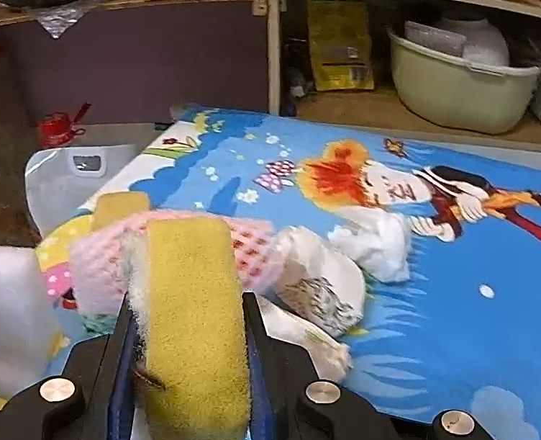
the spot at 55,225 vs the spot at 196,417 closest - the spot at 196,417
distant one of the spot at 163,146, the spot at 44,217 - the spot at 44,217
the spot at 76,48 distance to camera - 85.0 cm
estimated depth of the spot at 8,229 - 86.6 cm
